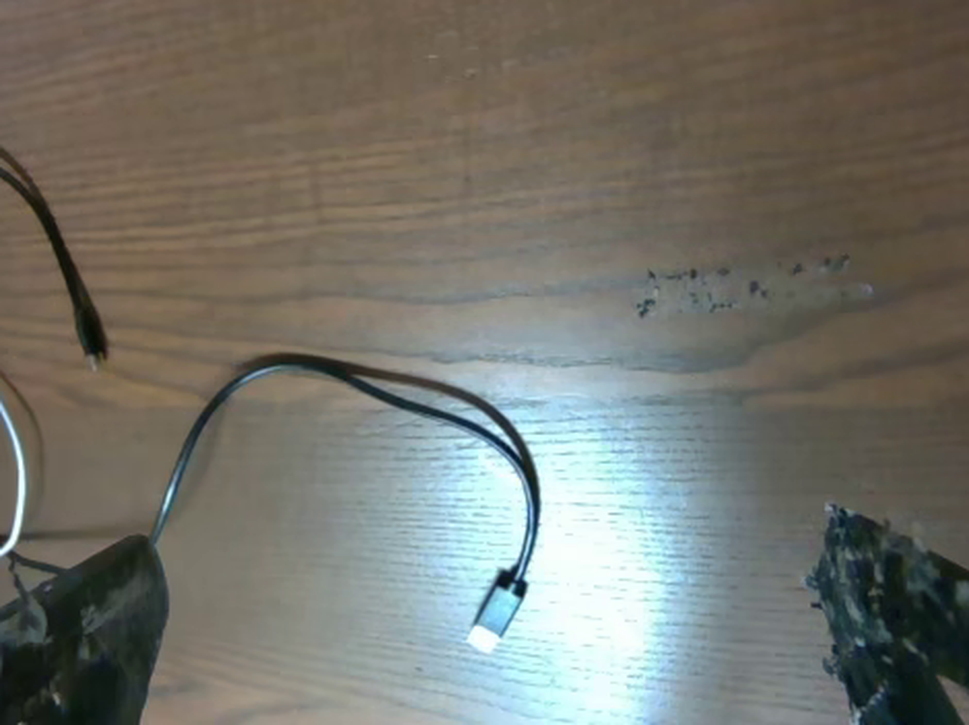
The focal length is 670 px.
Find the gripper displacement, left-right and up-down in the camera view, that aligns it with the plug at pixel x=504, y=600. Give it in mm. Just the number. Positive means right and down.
[+14, +164]
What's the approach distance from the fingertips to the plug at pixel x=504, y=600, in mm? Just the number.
163
